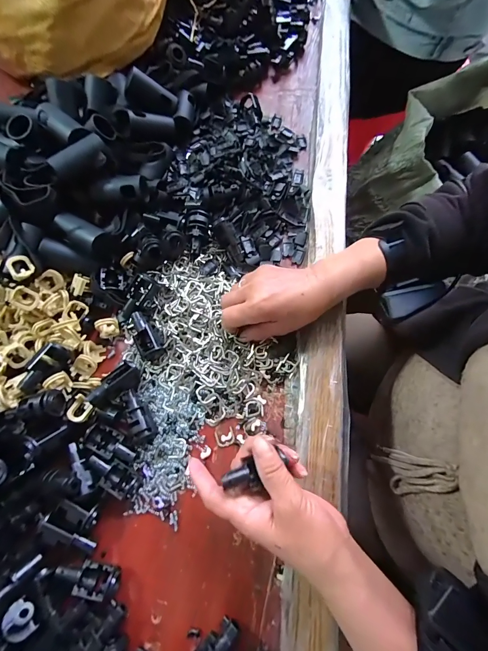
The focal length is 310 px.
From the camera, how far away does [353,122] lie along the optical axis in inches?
30.16

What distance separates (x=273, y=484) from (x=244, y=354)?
143mm

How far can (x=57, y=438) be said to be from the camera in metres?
0.290

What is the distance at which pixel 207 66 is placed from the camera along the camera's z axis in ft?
1.437

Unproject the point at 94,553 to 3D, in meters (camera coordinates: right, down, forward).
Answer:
(-0.135, 0.207, 0.279)

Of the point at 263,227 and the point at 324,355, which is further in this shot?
the point at 263,227

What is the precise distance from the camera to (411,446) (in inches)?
11.94

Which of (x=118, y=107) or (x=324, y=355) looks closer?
(x=324, y=355)

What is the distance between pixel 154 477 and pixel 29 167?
357 mm

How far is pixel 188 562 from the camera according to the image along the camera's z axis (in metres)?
0.278

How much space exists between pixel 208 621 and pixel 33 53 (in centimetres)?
67.2

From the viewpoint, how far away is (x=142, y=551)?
0.924 ft

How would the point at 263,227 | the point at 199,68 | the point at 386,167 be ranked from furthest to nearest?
the point at 386,167, the point at 199,68, the point at 263,227

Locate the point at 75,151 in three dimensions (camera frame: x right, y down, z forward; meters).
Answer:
(-0.179, -0.185, 0.328)

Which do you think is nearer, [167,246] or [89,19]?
[167,246]

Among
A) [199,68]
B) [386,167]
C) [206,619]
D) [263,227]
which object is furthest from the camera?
[386,167]

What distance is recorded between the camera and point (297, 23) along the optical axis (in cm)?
49.6

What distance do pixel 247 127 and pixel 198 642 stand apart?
0.569 meters

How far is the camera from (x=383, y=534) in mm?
362

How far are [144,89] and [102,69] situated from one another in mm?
101

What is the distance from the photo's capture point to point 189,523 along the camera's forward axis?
29.0 cm

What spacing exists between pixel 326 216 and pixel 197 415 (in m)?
0.277

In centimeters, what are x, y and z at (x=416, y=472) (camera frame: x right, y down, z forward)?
(16.3, 13.9, 29.1)
